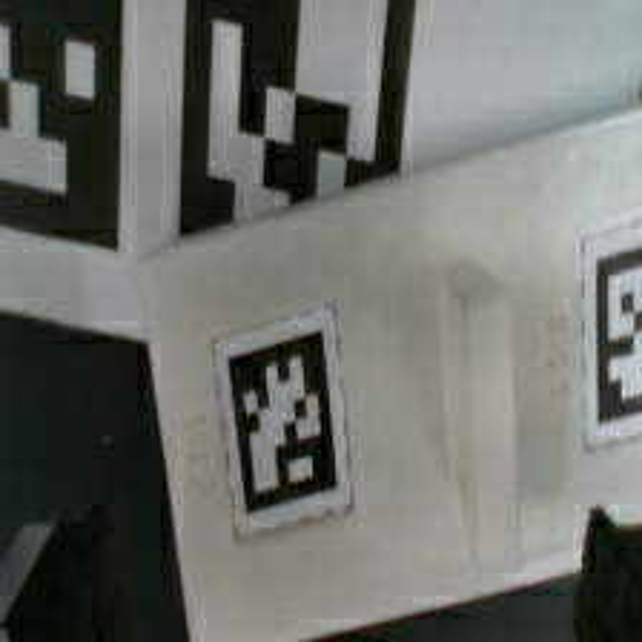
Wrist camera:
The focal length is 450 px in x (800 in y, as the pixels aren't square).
Point (485, 296) is at a depth of 3 inches.
Point (368, 276) lies at roughly 4 inches from the camera.
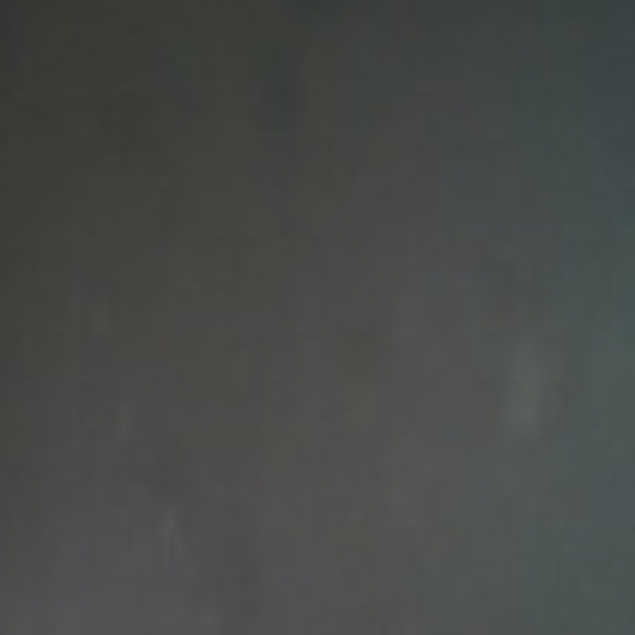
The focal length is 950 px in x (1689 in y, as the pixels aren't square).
Point (571, 384) is at a depth of 7 inches.
Point (178, 208) lies at roughly 7 inches from the camera.
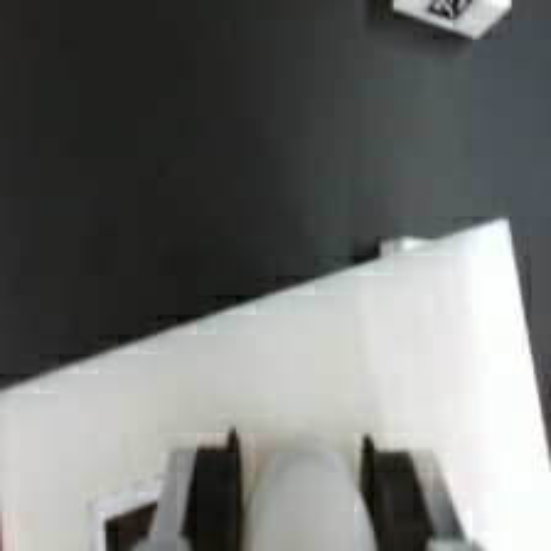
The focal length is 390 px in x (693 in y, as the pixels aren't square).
Point (114, 166) is at a depth of 8 inches.
Point (311, 215) lies at roughly 9 inches from the camera.
